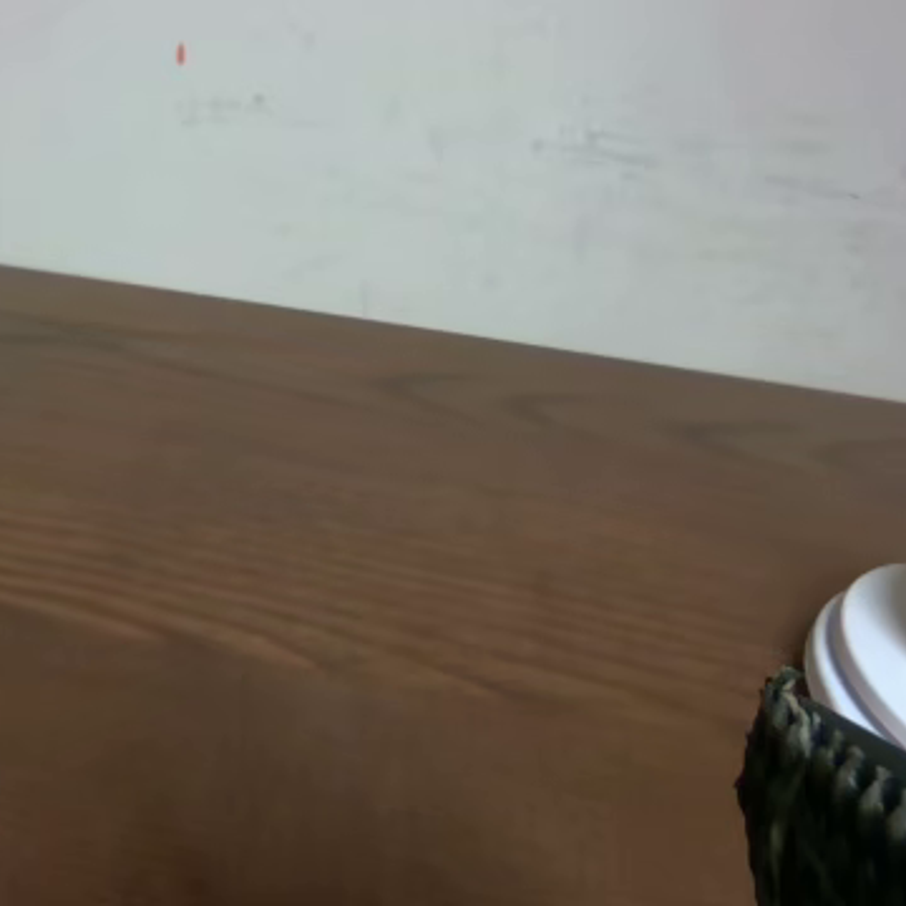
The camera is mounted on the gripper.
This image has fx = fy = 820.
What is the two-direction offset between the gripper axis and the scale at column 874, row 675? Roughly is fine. 0.19 m to the right, then 0.13 m down
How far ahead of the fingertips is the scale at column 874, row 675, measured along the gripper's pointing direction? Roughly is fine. Approximately 0.16 m
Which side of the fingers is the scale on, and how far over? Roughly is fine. 0.19 m to the right
